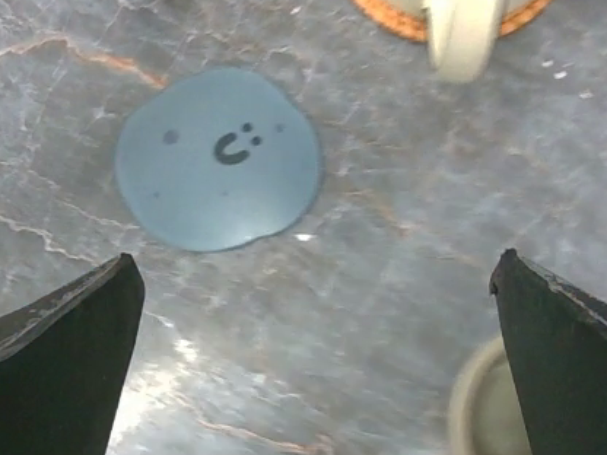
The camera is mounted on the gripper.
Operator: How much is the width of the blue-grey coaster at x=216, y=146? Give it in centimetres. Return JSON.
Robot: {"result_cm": 8.7}
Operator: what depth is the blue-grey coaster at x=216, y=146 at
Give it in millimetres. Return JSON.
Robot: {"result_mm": 273}
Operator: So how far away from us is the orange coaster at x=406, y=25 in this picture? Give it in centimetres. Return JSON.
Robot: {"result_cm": 27.8}
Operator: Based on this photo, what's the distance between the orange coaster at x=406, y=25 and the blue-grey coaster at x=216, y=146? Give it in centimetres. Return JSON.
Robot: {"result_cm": 9.9}
